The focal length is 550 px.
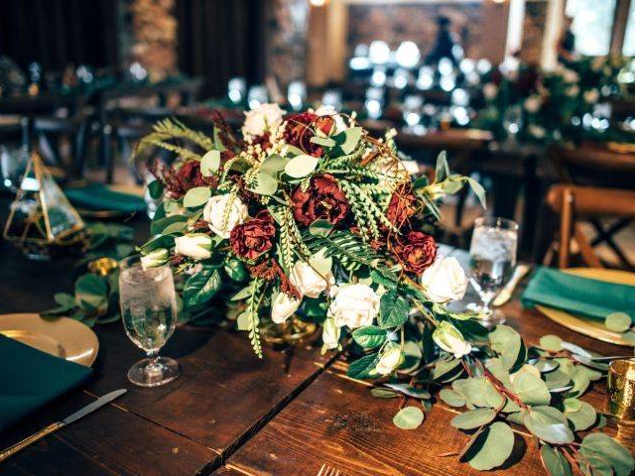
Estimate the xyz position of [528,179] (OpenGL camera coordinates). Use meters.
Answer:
(1.14, 0.31, -2.98)

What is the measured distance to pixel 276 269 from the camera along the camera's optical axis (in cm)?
79

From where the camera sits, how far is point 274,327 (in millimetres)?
950

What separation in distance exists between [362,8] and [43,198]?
28.4 feet

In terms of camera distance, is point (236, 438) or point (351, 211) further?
point (351, 211)

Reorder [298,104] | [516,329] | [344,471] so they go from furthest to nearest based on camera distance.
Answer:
[298,104], [516,329], [344,471]

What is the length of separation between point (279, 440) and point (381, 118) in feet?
11.0

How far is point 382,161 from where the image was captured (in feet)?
2.87

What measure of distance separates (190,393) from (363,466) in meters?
0.28

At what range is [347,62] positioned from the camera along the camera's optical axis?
9.22 meters

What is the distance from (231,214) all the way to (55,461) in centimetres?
38

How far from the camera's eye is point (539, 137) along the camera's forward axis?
3.07m

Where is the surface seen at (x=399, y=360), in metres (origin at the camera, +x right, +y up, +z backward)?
(0.11, -0.17, -0.75)

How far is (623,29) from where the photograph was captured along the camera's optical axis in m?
6.98

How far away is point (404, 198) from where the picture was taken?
0.81 m

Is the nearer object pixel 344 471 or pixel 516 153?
pixel 344 471

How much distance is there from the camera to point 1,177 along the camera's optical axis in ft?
6.22

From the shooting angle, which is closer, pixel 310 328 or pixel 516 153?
pixel 310 328

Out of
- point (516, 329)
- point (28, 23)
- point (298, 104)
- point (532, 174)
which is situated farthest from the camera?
point (28, 23)

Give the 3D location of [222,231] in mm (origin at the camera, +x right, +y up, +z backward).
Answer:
(-136, 9, -784)

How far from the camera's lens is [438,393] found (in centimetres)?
82

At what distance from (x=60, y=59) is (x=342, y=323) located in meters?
6.81

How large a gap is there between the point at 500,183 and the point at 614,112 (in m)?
1.16
